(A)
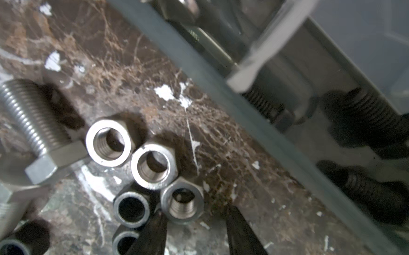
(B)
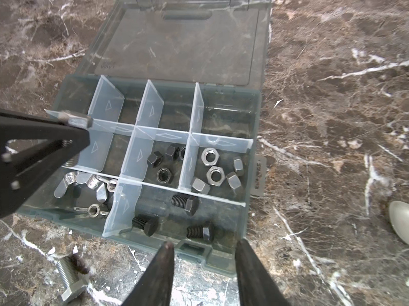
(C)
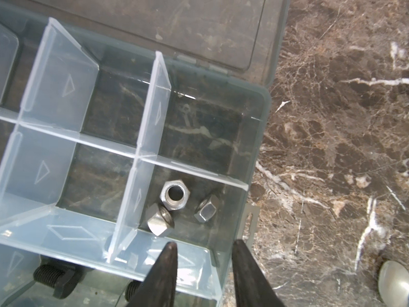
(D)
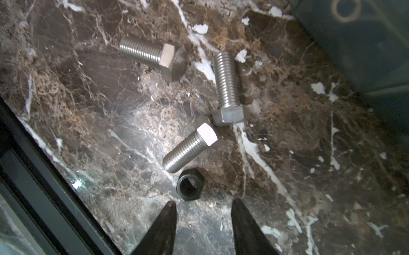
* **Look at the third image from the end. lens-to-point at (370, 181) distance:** 21.1 centimetres
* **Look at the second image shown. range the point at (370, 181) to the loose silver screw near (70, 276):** 39.9 centimetres
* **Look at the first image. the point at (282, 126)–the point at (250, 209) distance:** 5.7 centimetres
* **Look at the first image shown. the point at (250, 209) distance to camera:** 10.1 centimetres
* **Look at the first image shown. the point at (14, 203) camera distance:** 7.9 centimetres
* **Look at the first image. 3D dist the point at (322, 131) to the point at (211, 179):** 7.0 centimetres
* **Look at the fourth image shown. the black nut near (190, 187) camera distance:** 12.0 centimetres
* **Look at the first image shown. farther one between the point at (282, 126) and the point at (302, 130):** The point at (302, 130)
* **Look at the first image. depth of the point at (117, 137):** 9.1 centimetres
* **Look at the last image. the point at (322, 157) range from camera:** 11.2 centimetres
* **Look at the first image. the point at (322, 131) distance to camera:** 9.5 centimetres
